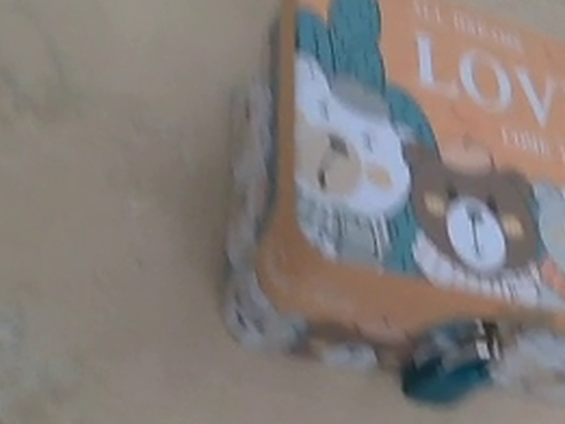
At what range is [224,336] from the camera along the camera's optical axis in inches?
11.94

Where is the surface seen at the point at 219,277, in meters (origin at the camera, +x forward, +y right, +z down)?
(0.315, -0.023, 0.025)

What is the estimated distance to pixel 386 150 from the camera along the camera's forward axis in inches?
10.95

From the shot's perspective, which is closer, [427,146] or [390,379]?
[427,146]

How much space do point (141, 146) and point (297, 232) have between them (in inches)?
4.22

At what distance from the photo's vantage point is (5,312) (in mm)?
278

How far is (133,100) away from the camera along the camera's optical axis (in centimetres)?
34.4

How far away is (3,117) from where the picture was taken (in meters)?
0.317

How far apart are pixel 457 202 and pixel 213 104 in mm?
125

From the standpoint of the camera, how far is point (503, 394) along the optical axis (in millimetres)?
337

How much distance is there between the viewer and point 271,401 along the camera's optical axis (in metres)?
0.297

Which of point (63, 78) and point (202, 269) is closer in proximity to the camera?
point (202, 269)

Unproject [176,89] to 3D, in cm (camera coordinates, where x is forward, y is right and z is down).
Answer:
(35.6, -4.3, -4.9)

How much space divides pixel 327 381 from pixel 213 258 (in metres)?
0.063

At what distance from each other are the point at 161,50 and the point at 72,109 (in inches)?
2.05

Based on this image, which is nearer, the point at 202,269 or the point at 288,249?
the point at 288,249

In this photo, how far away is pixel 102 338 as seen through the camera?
28.6 centimetres

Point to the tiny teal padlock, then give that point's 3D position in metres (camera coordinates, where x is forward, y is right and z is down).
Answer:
[444,371], at (0.301, 0.059, 0.058)
